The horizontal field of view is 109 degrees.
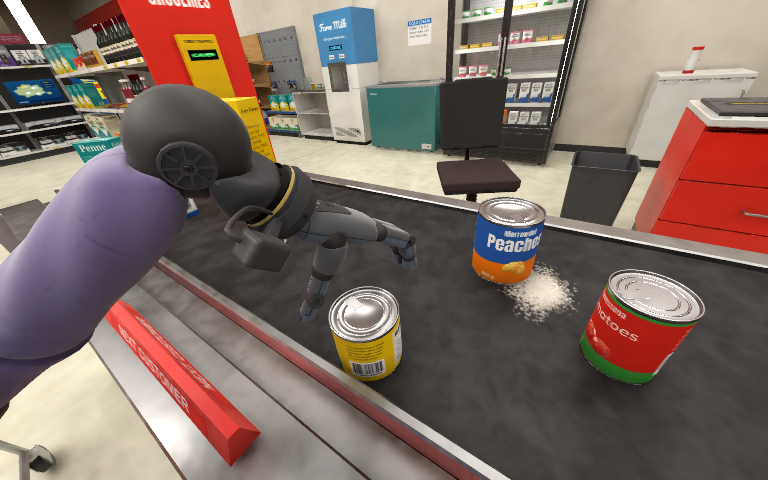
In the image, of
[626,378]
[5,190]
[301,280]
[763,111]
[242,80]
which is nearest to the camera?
[626,378]

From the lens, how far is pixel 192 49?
2.42m

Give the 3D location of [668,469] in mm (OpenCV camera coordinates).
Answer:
(262, 211, 256)

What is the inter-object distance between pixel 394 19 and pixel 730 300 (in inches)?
187.96

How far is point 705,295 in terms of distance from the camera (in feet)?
1.37

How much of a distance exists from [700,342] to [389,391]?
403mm

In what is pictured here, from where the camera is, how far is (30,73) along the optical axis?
230.33 inches

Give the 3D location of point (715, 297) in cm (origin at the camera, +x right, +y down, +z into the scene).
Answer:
(49.3, 8.6, 41.3)

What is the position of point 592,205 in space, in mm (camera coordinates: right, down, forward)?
(1312, -217, 1748)

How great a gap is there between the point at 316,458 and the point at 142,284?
21.23 inches

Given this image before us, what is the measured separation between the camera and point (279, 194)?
0.684 ft

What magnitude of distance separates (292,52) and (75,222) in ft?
20.37

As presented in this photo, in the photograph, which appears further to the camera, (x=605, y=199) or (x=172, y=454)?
(x=605, y=199)

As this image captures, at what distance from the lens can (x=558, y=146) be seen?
3591mm

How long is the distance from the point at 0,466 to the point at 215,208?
1385mm

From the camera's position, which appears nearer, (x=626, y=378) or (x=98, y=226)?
(x=98, y=226)

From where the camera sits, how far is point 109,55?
8.538 feet

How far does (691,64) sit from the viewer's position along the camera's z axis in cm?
247.1

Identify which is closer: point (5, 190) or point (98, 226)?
point (98, 226)

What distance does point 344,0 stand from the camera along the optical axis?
4179mm

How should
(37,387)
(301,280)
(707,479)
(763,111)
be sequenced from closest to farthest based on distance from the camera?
(707,479), (301,280), (763,111), (37,387)

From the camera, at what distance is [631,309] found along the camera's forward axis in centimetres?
27.9

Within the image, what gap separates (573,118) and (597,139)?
37.9 cm
